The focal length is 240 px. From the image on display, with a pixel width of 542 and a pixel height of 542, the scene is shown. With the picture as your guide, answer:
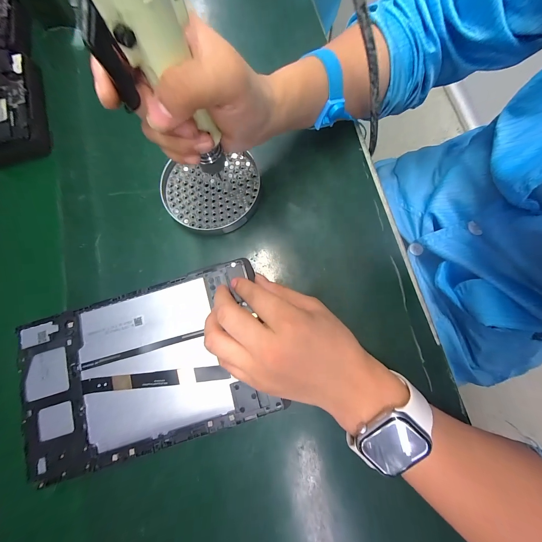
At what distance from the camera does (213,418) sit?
222 mm

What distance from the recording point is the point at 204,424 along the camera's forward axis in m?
0.22

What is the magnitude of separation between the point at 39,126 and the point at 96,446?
0.39 metres

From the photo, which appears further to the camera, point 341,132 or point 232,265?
point 341,132

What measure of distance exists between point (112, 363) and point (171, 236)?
148mm

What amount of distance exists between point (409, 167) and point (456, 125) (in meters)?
1.10

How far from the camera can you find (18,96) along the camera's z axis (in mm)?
309

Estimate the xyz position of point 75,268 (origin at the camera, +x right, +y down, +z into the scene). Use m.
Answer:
(-0.231, -0.003, 0.282)

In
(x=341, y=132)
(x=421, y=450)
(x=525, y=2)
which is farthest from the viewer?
(x=341, y=132)

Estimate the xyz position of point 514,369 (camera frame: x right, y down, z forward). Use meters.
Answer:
(0.361, 0.145, 0.354)

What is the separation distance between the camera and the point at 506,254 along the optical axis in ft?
0.90

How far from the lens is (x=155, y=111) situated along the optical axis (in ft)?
0.49

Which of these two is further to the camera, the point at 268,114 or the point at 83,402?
the point at 83,402

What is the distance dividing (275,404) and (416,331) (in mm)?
164

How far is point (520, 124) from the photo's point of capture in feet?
0.69

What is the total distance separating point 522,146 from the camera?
0.20m

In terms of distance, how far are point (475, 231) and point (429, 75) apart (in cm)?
19.1

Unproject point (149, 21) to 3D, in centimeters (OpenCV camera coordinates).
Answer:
(-6.1, -12.5, 12.0)

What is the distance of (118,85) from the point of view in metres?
0.14

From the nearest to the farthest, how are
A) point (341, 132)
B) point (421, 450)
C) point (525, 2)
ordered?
1. point (421, 450)
2. point (525, 2)
3. point (341, 132)

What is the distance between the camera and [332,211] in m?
0.29

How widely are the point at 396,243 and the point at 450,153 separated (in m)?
0.25
